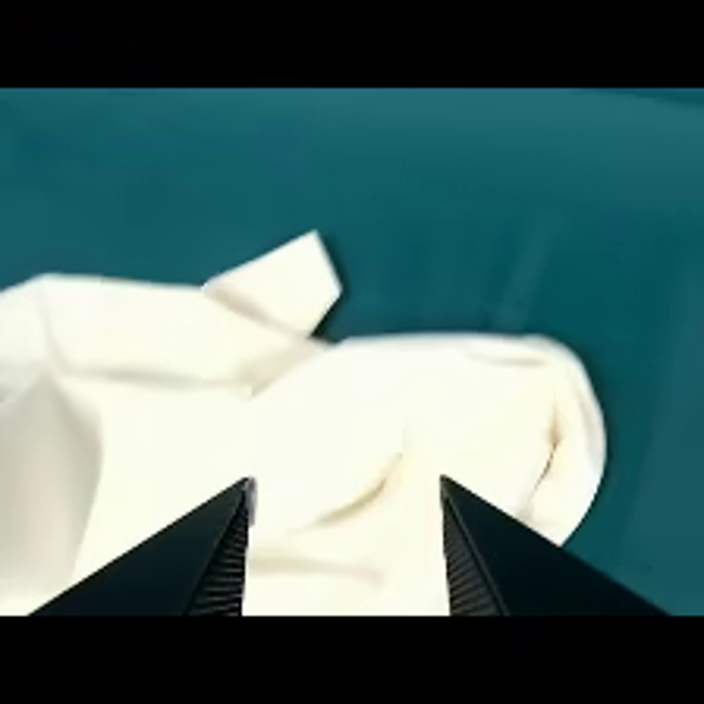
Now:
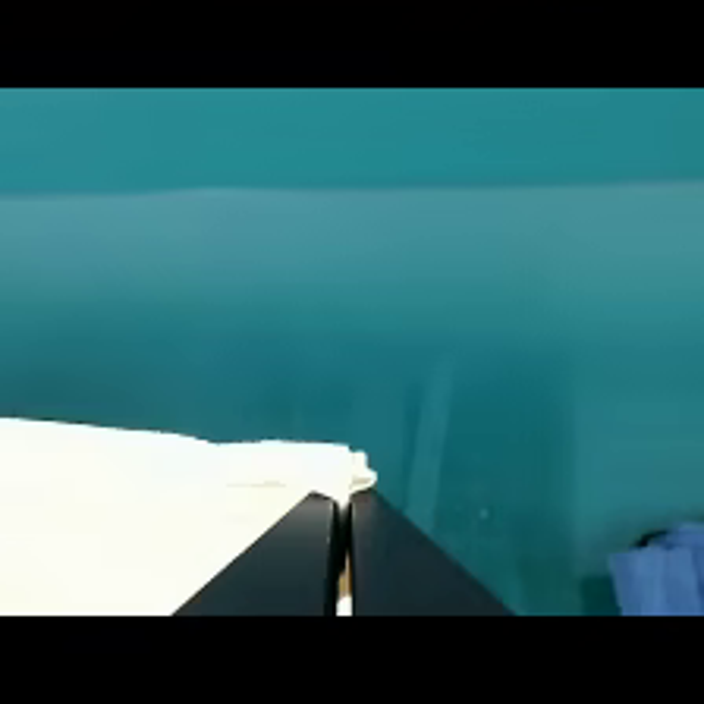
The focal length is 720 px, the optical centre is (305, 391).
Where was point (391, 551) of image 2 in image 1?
on the gripper
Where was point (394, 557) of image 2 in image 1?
on the gripper
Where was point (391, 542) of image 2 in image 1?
on the gripper
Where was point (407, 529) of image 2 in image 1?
on the gripper
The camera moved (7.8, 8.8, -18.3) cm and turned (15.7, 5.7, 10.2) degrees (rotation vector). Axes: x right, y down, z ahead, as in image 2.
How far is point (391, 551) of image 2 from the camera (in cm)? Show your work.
Same point in image 1: it moves with the camera, so can't triangulate
Depth ≈ 12.8 cm
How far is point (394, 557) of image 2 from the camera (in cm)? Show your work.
Same point in image 1: it moves with the camera, so can't triangulate
Depth ≈ 12.5 cm
